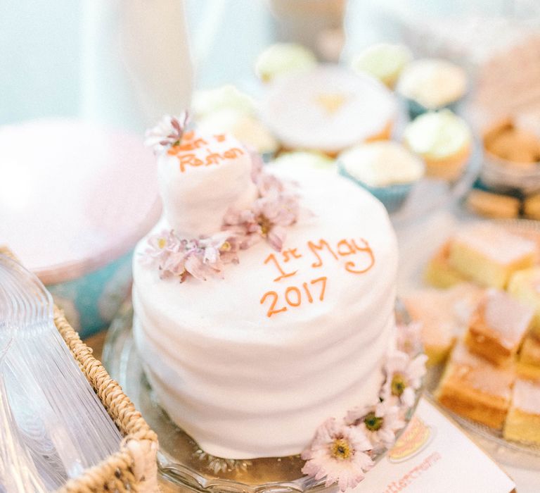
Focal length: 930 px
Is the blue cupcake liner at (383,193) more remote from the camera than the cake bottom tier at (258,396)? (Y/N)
Y
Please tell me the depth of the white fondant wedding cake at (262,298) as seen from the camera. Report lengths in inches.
25.9in
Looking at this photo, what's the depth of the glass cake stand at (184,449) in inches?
27.5in
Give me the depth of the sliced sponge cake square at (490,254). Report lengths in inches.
34.9in
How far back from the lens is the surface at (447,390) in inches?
30.9in
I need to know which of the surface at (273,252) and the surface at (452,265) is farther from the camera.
The surface at (452,265)
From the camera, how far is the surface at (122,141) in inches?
34.3in
